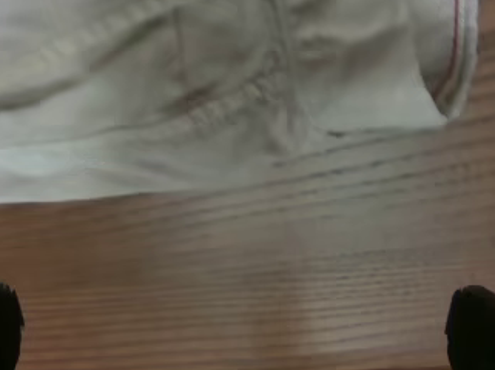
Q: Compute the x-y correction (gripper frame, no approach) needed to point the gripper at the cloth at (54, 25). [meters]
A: Needs 0.061 m to the left and 0.033 m up to point at the cloth.
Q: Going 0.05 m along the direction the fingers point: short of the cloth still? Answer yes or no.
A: Yes.
